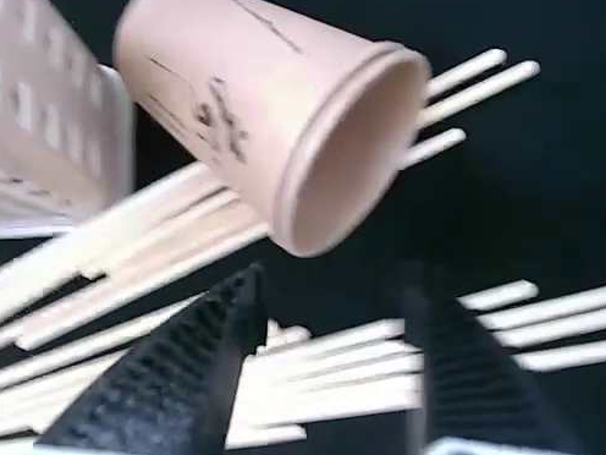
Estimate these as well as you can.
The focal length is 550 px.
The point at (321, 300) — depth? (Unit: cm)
That's 21.4 cm.
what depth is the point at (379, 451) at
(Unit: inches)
Roughly 8.0 in from the viewpoint.
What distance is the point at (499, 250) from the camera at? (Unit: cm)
About 21.1 cm from the camera.
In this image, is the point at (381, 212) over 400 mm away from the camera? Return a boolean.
False
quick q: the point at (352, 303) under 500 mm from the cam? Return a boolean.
True
